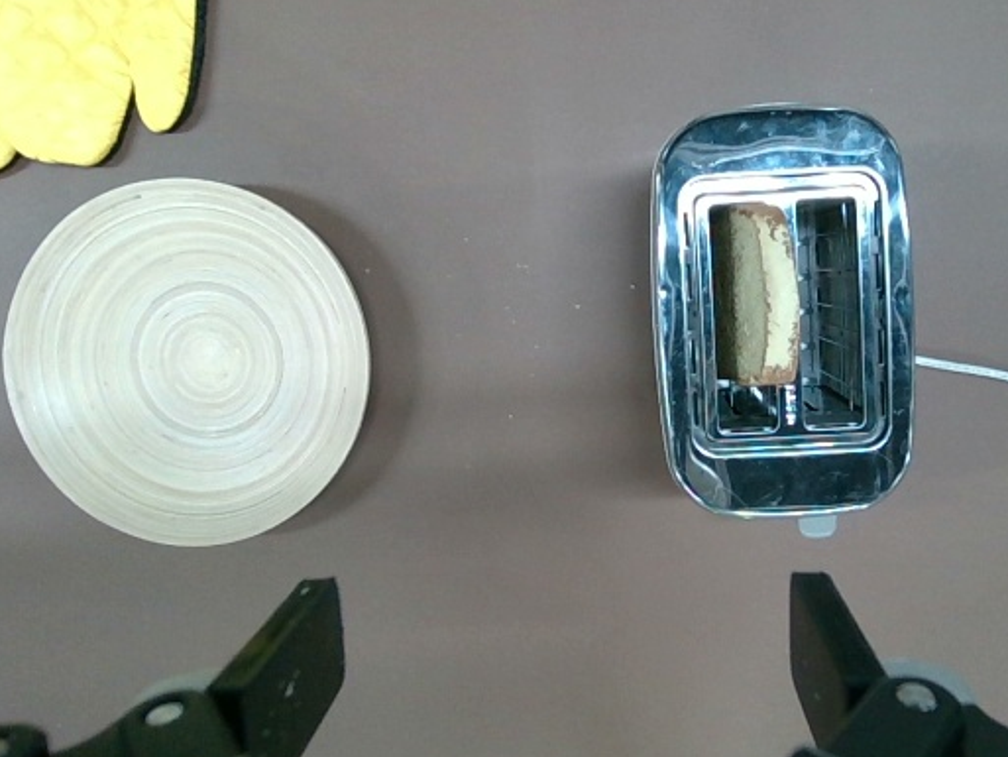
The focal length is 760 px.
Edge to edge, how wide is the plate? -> 306 millimeters
